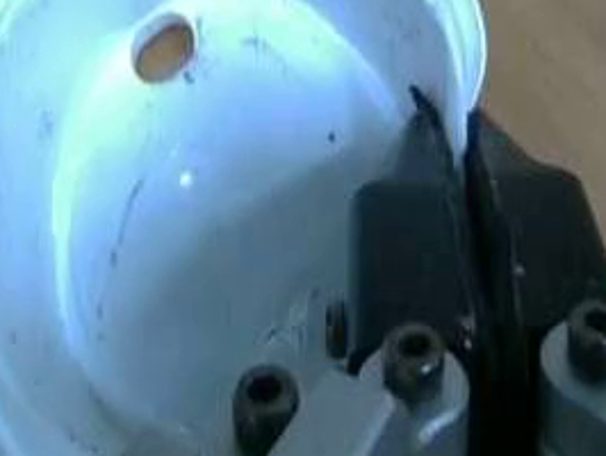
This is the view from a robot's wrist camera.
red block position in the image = not in this picture
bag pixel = no bag in this image
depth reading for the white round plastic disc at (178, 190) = 14.3 centimeters
